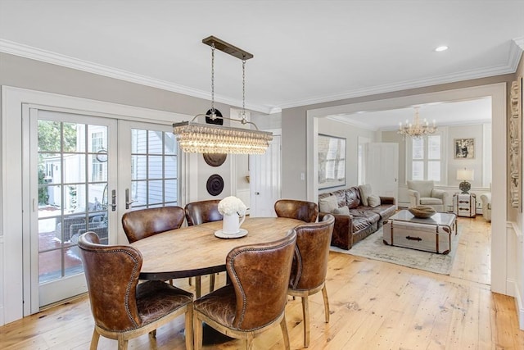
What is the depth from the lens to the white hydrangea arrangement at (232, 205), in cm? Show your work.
Edges: (217, 206), (247, 208)
Real size parallel to the image plane ≈ 25.3 cm
Size in the image = sqrt((247 - 217)^2 + (208 - 206)^2) = 30 px
Focal length ≈ 290 px
Distance = focal length * real size / size in the image = 290 * 25.3 / 30 = 244.6 cm
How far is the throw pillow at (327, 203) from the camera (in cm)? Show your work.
Edges: (319, 205), (338, 205)
Real size parallel to the image plane ≈ 32.0 cm
Size in the image = 338 - 319 = 19 px
Distance = focal length * real size / size in the image = 290 * 32.0 / 19 = 488.4 cm
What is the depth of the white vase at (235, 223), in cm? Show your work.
Edges: (222, 219), (244, 219)
Real size parallel to the image plane ≈ 18.9 cm
Size in the image = 244 - 222 = 22 px
Distance = focal length * real size / size in the image = 290 * 18.9 / 22 = 249.1 cm
